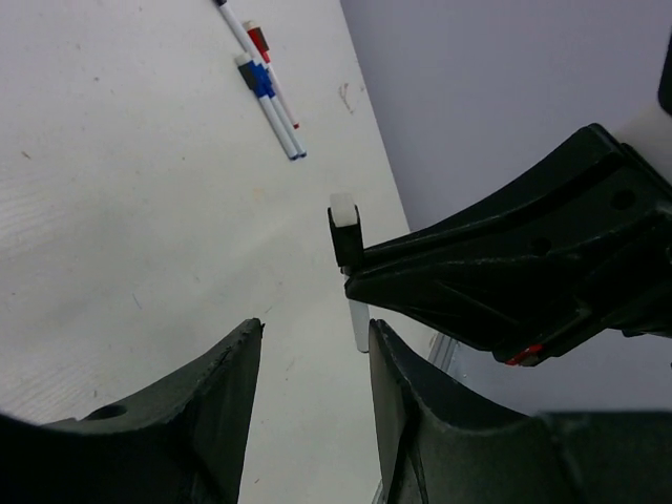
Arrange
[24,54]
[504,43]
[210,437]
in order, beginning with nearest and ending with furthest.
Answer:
[210,437] → [24,54] → [504,43]

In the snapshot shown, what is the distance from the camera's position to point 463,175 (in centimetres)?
69.4

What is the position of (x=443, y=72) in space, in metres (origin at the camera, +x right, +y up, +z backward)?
(0.159, 0.287, -0.641)

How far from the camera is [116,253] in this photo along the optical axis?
10.05 inches

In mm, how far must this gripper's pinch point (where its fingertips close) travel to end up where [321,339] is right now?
295

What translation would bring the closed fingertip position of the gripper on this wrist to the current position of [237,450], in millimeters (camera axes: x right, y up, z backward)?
(-20, -27, 40)

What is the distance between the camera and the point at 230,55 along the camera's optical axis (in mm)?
378

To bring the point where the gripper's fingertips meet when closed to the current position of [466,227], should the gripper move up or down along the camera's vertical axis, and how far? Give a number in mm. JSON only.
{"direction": "up", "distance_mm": 37}

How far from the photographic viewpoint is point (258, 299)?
1.186 ft

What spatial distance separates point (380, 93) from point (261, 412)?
0.55 meters

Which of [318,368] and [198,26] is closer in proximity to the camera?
[198,26]

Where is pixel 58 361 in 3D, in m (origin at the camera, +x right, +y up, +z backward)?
(-0.153, -0.057, -0.218)

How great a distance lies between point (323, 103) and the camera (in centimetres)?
52.0

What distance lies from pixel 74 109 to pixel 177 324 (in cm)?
15.1

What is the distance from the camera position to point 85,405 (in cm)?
22.6

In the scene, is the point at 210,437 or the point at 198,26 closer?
the point at 210,437

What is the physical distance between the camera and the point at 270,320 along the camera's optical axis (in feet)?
1.21

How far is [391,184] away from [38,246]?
0.53 meters

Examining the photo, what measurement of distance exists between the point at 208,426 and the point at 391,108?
2.244ft

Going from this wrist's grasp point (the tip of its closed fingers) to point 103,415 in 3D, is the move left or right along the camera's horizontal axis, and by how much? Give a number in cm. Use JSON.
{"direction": "left", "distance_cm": 3.5}

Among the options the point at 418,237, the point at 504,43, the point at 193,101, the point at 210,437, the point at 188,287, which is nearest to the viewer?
the point at 210,437

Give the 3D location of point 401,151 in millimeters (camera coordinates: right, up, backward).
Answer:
(104, 181, -718)

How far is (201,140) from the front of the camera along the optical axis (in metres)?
0.33

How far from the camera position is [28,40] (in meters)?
0.23

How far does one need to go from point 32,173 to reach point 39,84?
0.178 feet

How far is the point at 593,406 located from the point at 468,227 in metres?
0.79

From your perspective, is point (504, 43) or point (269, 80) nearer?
point (269, 80)
